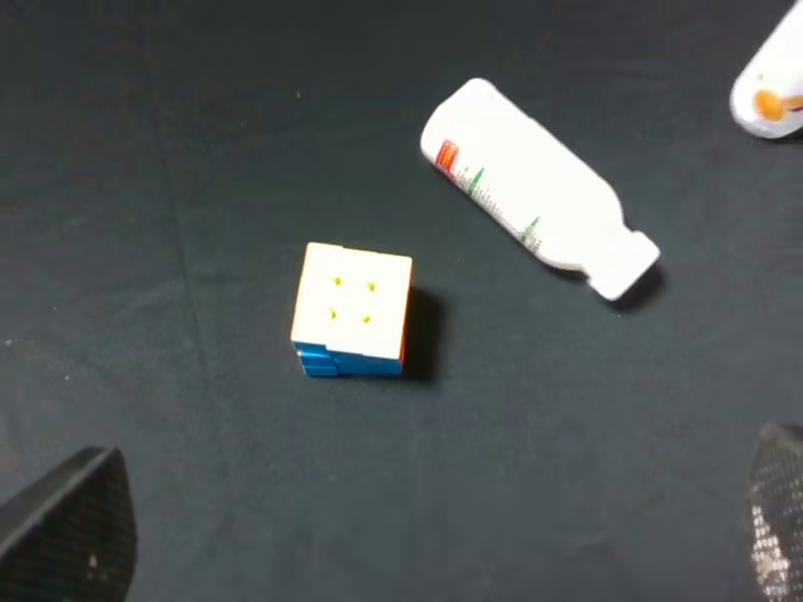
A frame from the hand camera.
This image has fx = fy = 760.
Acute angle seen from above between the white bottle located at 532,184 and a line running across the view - 43°
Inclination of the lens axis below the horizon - 73°
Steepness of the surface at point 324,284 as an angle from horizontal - 1°
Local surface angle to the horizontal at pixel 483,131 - 12°
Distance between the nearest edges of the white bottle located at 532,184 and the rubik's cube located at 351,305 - 6.9 cm
